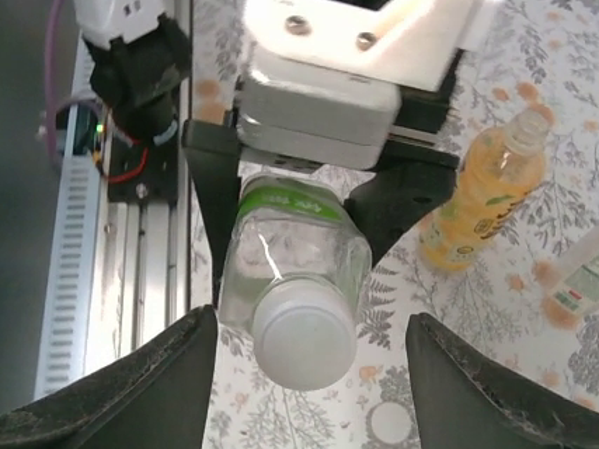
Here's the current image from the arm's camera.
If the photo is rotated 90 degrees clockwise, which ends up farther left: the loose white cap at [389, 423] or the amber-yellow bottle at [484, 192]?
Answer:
the loose white cap
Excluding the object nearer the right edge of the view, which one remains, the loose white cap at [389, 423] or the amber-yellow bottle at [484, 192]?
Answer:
the loose white cap
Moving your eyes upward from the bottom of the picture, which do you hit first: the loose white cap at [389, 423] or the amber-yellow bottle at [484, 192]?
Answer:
the loose white cap
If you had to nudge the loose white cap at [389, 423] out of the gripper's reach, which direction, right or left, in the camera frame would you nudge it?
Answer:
right
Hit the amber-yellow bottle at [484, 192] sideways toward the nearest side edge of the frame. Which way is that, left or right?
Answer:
right
